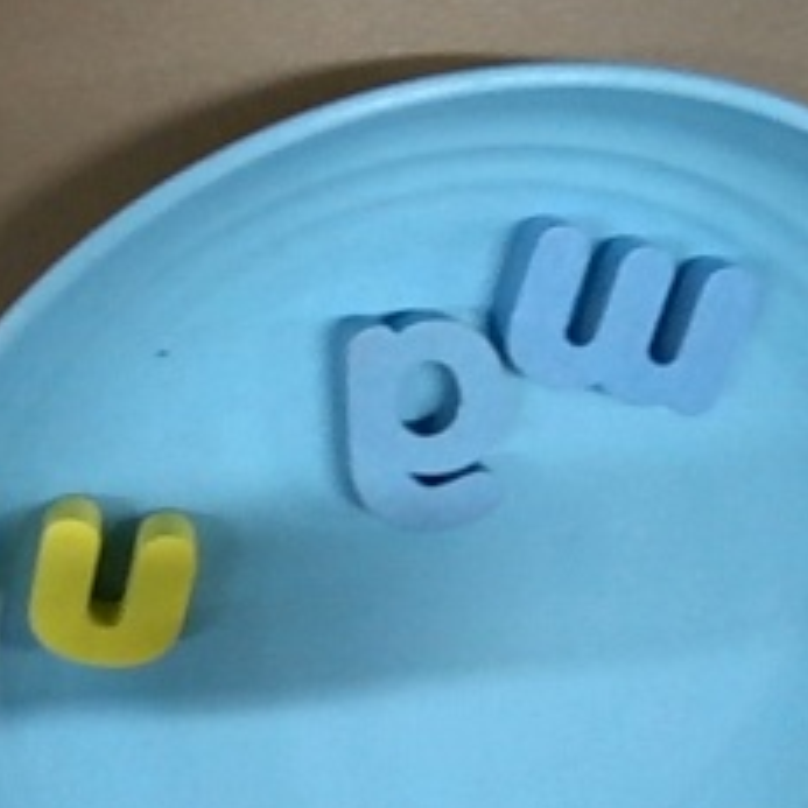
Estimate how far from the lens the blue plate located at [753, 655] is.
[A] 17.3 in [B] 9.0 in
[B] 9.0 in
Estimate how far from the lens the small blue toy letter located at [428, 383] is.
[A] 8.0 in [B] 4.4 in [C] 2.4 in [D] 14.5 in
[A] 8.0 in
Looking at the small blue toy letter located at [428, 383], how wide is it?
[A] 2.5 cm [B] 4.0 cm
[A] 2.5 cm
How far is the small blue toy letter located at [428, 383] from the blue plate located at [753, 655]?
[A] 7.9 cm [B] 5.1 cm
[A] 7.9 cm
